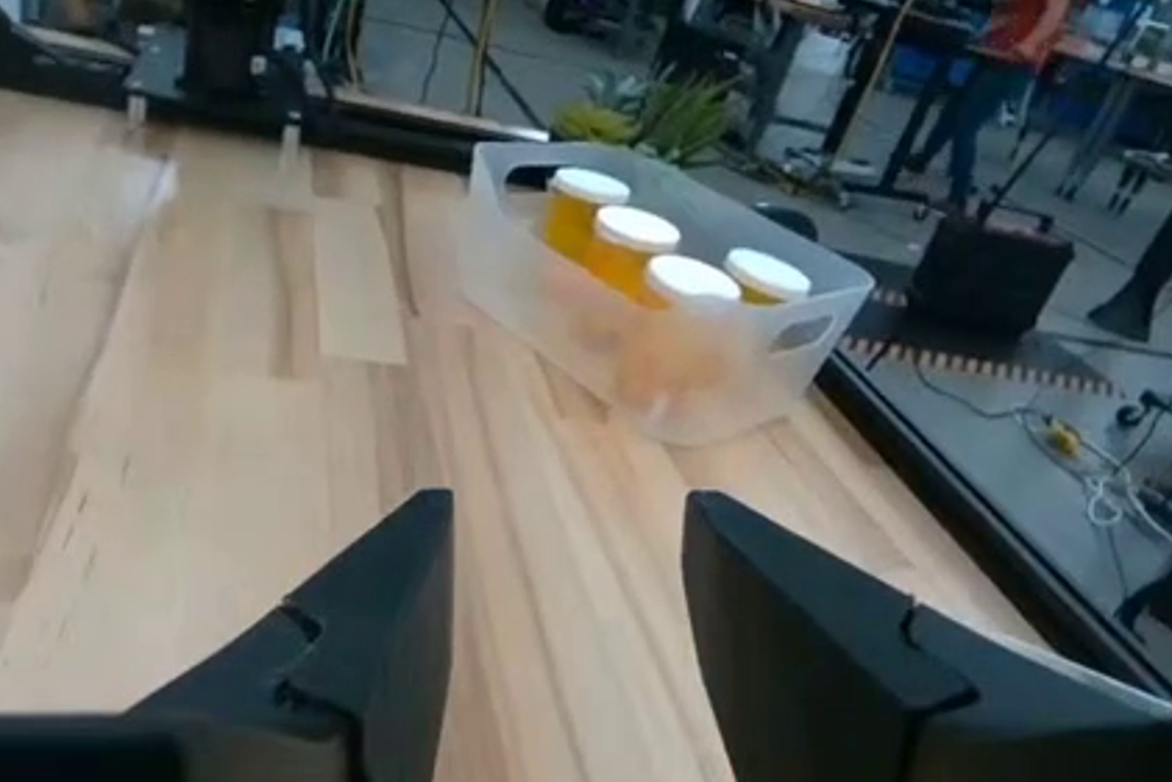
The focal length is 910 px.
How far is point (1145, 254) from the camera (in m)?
4.029
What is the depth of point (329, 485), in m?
0.342
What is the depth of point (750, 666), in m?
0.086
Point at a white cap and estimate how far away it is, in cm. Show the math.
Location: (627, 226)
Edges: (596, 219), (677, 240)
Size in pixels = sqrt((677 - 596)^2 + (240 - 219)^2) = 84 px
True size ≈ 4.4 cm
Distance = focal length * true size / size in pixels = 910 * 4.4 / 84 = 47.7 cm
